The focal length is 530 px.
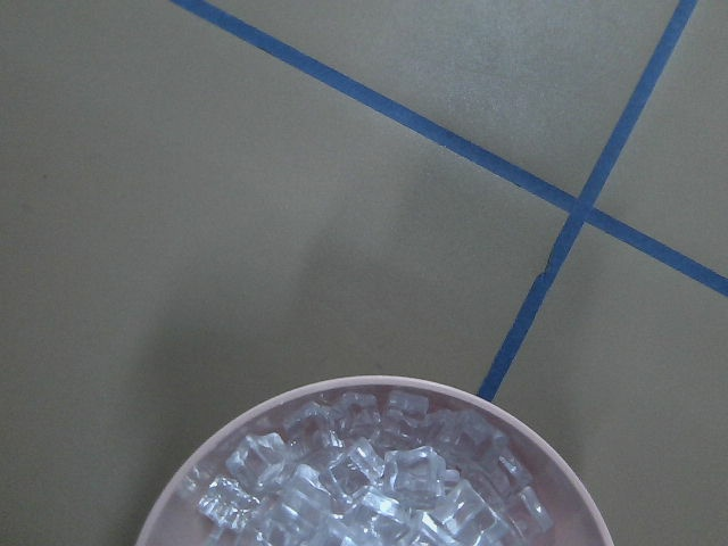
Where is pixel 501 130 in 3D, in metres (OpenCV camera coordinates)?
(0.082, -0.085, 0.317)

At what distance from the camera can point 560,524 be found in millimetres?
241

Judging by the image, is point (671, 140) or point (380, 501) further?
point (671, 140)

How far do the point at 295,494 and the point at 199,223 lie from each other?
0.16 m

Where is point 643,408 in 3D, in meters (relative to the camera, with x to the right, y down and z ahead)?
(0.164, 0.082, 0.311)

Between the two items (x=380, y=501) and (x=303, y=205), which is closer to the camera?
(x=380, y=501)

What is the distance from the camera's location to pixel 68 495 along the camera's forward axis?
0.30 metres

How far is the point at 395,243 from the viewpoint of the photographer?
31.2cm

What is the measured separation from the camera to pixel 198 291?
0.31 m

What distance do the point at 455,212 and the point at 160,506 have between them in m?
0.21

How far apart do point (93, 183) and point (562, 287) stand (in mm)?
284

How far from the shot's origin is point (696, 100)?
321mm

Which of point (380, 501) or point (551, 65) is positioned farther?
point (551, 65)

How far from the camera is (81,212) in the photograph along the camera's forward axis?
1.016 feet

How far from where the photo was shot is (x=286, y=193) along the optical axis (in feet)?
1.02

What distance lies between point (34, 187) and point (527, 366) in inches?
12.19

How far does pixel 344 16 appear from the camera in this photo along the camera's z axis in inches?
12.57

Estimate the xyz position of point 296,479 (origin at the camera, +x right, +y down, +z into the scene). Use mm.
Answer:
(-34, 101, 256)

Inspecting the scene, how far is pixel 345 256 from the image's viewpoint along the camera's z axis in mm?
311

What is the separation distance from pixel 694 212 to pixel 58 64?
1.289ft

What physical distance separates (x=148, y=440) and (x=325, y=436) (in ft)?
0.38
